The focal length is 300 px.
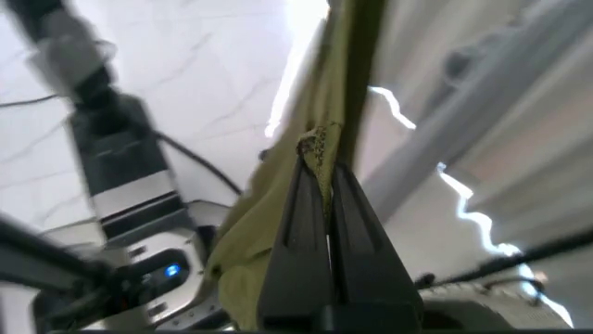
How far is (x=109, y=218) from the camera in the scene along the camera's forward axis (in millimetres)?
519

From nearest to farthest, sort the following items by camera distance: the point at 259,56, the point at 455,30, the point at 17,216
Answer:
the point at 17,216 → the point at 455,30 → the point at 259,56

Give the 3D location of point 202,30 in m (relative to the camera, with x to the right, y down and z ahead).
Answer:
(-0.490, -0.730, 1.611)

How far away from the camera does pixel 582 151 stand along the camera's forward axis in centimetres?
94.5

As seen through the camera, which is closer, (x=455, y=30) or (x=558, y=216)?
(x=558, y=216)

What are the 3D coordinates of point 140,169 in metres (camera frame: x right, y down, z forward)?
(-0.292, 0.006, 0.571)

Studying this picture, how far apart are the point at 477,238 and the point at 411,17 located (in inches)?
40.37

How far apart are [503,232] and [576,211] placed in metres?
0.284

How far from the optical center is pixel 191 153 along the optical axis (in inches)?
47.52

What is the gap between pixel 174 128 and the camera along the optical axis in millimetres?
1249

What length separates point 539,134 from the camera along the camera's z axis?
105.4 centimetres

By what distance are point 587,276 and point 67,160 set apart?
6.119ft

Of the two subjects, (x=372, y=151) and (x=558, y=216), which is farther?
(x=372, y=151)

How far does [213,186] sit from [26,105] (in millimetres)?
768

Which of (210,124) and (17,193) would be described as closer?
(17,193)

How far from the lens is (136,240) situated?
525mm

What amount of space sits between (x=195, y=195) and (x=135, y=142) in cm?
55.1

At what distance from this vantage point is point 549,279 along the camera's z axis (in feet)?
3.756

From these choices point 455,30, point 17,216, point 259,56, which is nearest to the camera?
point 17,216

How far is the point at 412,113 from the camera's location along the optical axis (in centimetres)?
152.2

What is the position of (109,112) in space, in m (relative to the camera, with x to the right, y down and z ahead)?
(-0.343, -0.099, 0.557)

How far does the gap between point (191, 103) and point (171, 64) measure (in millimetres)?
261

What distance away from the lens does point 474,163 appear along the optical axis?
131.2 cm
